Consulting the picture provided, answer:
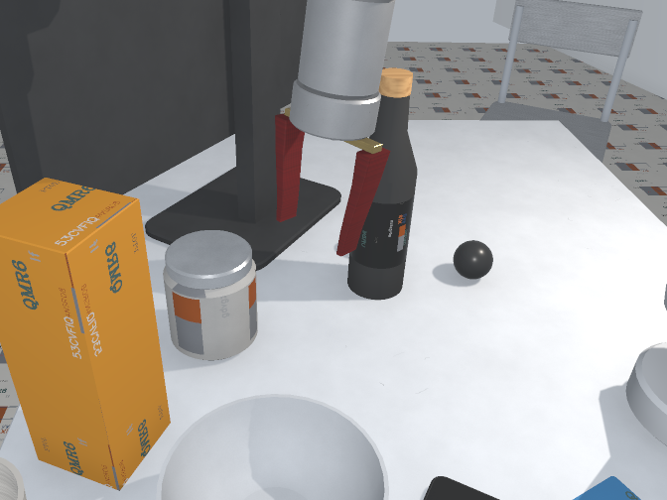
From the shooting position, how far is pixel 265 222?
0.764 m

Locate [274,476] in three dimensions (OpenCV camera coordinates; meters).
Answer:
(-0.044, 0.169, 0.468)

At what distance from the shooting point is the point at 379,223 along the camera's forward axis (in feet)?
2.007

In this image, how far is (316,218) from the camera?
78.0cm

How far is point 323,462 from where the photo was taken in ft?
1.529

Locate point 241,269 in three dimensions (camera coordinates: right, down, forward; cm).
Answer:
(-7.8, 1.7, 53.6)

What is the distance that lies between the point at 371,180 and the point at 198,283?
0.172 meters

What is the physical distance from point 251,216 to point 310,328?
0.197m

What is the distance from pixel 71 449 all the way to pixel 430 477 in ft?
0.870

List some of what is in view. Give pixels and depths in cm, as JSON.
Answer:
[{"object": "box", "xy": [75, 324], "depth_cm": 37.2}, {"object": "ball", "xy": [472, 259], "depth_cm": 67.5}, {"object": "jar", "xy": [210, 295], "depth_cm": 52.9}, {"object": "monitor", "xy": [152, 102], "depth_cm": 58.0}]

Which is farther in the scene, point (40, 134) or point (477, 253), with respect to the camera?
point (477, 253)

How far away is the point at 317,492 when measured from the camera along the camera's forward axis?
18.05 inches

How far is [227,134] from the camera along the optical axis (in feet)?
2.297

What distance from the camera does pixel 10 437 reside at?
0.491 m

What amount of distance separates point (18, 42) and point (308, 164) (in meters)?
0.520

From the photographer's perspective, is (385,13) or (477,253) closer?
(385,13)

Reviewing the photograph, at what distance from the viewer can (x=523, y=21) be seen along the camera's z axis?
2306 mm
